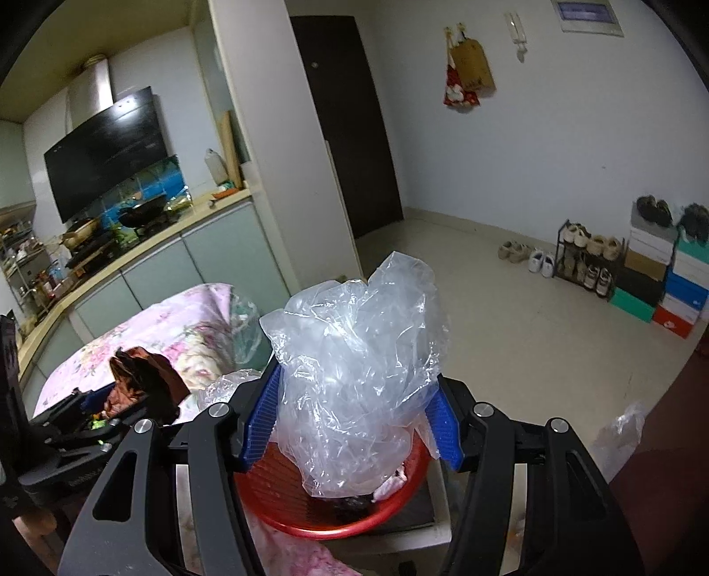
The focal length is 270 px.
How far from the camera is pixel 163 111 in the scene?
1110 mm

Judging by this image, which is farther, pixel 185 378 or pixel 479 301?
pixel 479 301

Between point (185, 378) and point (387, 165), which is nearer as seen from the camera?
point (185, 378)

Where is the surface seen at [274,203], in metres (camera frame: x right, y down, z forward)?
(-0.307, -0.346, 1.008)

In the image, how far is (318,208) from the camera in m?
1.11

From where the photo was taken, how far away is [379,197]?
2.30 meters

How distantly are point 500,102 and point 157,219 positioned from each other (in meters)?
2.10

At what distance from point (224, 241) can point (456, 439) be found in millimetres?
1322

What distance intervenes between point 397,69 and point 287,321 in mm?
2287

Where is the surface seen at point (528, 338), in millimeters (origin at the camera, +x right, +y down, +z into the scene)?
(778, 207, 1010)

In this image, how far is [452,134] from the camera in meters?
1.61

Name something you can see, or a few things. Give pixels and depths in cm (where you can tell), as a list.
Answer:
- clear plastic bag (354, 354)
- kitchen counter (146, 248): 98.4 cm
- red basket (319, 518): 26.2 cm
- shoe rack (586, 257): 104.6 cm

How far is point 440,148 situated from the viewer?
177.1 centimetres

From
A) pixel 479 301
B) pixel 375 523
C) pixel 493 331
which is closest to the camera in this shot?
pixel 375 523

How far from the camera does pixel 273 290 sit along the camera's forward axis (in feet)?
4.71

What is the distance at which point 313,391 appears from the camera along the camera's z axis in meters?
0.10

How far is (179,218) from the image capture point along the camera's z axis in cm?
115.4

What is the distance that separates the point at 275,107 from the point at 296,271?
706mm
